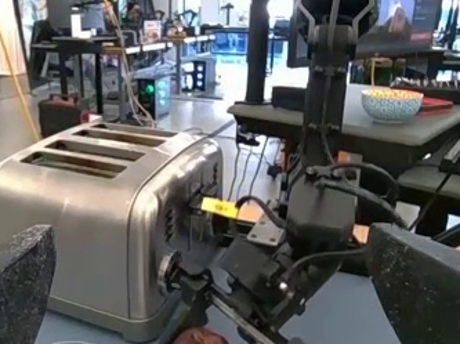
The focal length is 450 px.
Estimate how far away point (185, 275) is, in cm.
48.4
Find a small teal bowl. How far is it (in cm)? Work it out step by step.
Location: (393, 105)
Edge pixels: (362, 105), (420, 105)
Apparent span = 420 - 362 = 58 px
Real span ≈ 12.7 cm
Distance from the camera = focal length · real span / apparent span = 450 · 12.7 / 58 = 98.5 cm
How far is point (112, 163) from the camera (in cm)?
57.0
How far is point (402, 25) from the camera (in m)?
1.248
